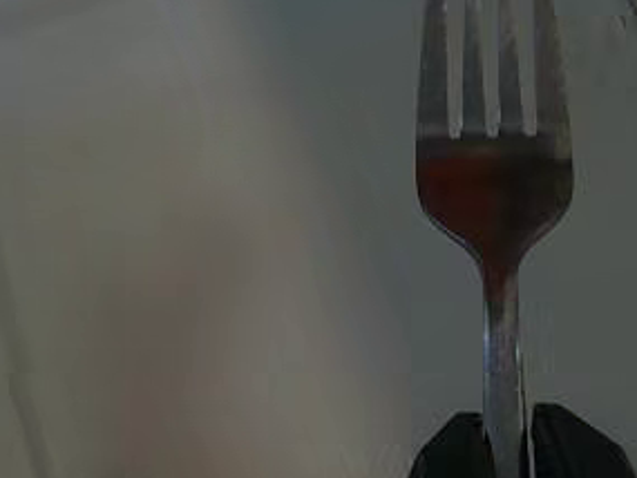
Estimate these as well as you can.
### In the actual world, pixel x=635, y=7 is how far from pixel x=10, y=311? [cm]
About 59.4 centimeters apart.

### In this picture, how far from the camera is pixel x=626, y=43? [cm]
About 76.5 centimeters from the camera.

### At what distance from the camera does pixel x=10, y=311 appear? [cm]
It's about 81.3 centimeters away.

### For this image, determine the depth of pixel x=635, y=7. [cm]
Close to 77.7 centimeters.

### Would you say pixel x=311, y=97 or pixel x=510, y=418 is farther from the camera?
That's pixel x=311, y=97.

